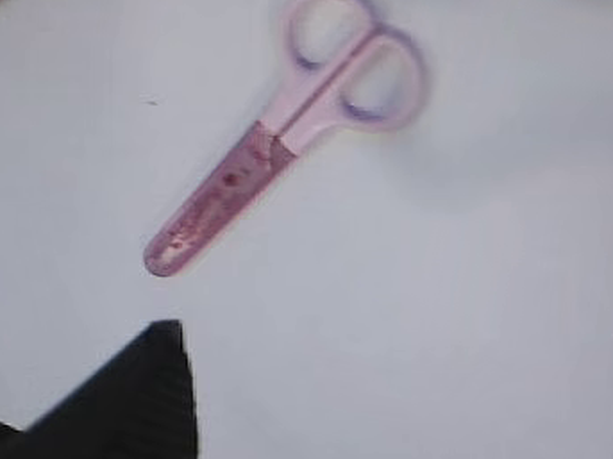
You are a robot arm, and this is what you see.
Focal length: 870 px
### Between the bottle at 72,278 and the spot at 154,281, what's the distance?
I don't see the bottle anywhere in the frame.

### distance from camera to the pink scissors at 297,116?
~11.6 inches.

